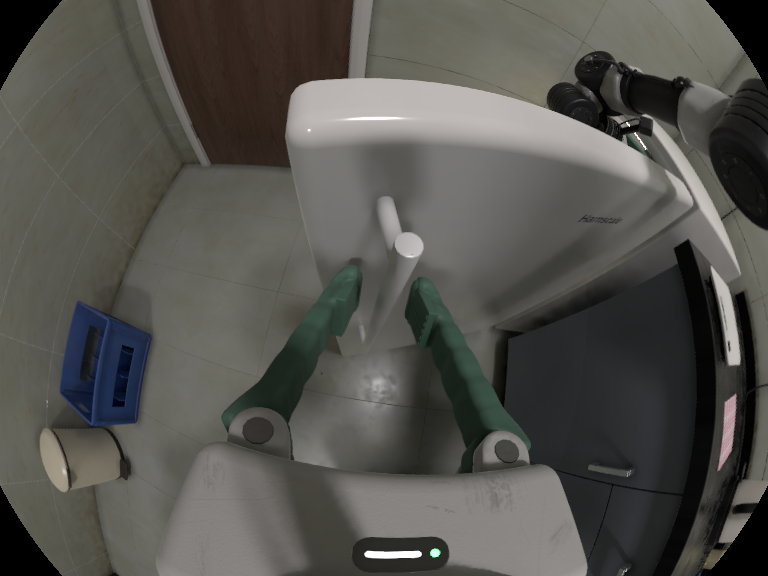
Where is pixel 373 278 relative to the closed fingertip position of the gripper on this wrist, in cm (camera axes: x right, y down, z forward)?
(-1.0, -1.2, 5.2)

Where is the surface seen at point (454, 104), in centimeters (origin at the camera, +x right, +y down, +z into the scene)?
(3.2, -8.4, 9.6)

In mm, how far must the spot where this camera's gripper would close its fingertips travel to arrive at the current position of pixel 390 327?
301

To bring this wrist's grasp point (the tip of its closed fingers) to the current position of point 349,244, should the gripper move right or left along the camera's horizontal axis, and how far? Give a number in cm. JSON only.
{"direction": "left", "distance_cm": 2.3}

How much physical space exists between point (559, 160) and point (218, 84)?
3.902 feet

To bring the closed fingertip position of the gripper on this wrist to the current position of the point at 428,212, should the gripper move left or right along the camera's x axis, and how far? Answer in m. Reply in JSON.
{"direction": "right", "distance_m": 0.026}

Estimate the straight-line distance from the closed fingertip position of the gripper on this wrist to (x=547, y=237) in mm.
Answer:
169

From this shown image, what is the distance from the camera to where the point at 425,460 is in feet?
2.499

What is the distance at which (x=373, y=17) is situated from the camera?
0.463m

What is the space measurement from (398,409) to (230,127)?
1.363m

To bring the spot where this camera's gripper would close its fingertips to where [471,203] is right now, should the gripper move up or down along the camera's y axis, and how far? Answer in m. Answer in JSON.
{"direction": "up", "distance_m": 0.055}

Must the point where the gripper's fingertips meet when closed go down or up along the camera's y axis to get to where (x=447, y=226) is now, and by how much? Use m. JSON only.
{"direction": "up", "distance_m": 0.045}

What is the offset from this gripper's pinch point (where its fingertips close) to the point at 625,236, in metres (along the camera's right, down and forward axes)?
(0.344, -0.077, 0.075)

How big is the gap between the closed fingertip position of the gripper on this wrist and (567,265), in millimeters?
316

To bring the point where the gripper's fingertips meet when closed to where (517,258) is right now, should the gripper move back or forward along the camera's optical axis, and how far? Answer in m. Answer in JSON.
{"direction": "forward", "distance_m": 0.076}

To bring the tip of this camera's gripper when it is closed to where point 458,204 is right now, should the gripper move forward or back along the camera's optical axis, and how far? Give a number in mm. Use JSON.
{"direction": "back", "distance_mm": 33}

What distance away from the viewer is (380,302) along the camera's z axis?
0.510 ft

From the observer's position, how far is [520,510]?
0.129ft

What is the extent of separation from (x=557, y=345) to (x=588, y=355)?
4.78 inches

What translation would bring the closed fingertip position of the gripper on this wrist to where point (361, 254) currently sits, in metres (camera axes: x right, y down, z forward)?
(-0.016, -0.027, 0.005)
